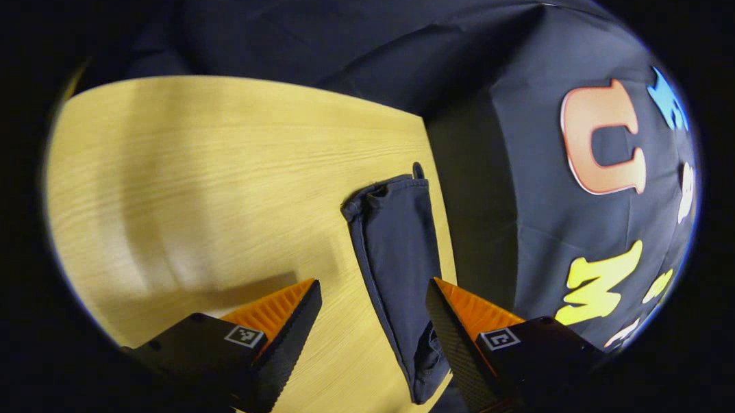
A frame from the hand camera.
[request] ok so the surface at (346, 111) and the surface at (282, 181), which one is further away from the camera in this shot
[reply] Probably the surface at (346, 111).
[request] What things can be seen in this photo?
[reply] A folded dark cloth item, a light wooden surface, black fabric with colourful letters on it, and two gripper fingers with orange parts.
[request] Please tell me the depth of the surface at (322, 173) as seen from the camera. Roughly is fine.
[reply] The surface at (322, 173) sits about 225 mm away.
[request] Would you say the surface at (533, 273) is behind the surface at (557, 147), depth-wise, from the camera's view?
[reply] yes
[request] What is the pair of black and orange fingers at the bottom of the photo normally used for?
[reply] They are used for gripping and picking up objects.
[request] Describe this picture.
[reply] A wide-angle view from a gripper shows its two fingers reaching towards dark fabric on a pale wooden surface, with a black backdrop beyond.
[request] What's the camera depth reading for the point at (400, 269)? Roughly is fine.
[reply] I'd say 298 mm.
